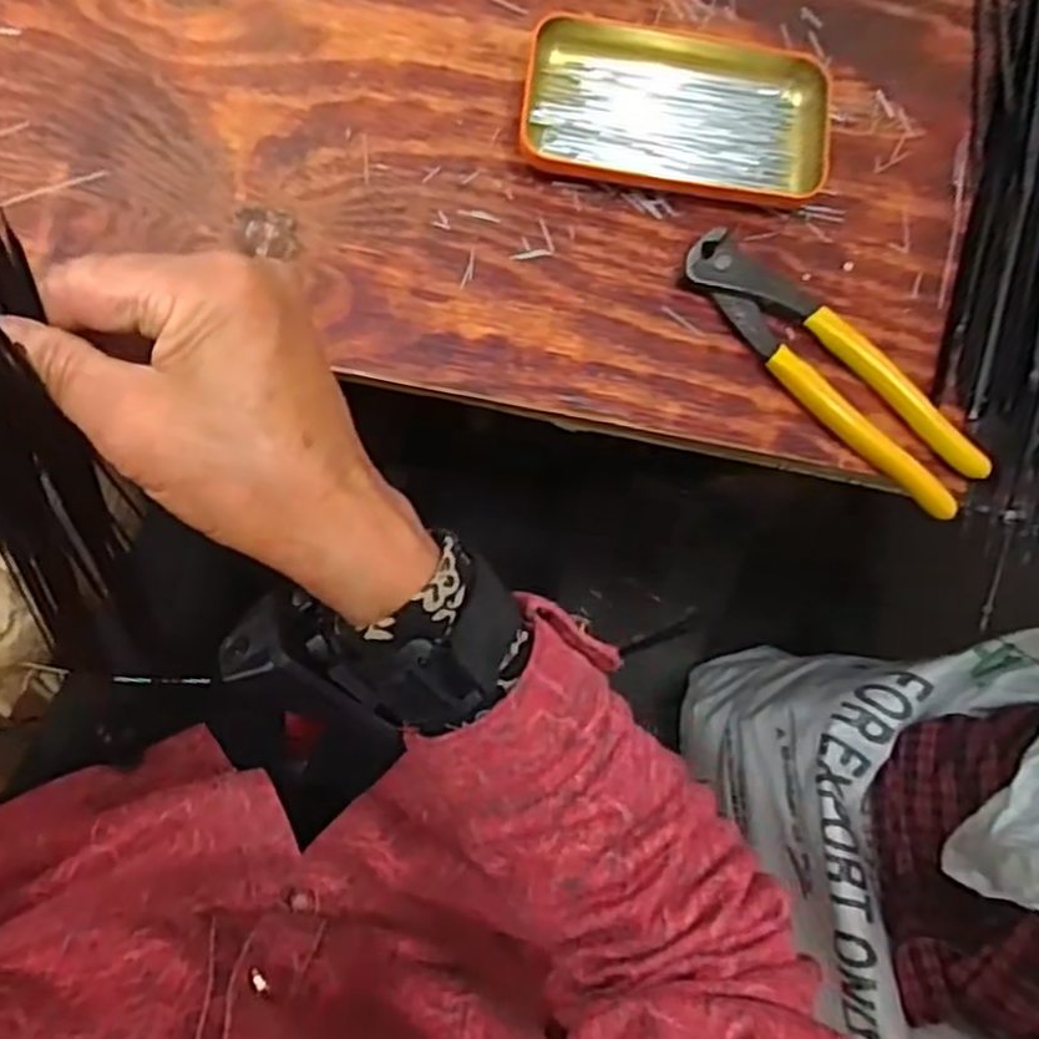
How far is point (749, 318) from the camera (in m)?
0.392
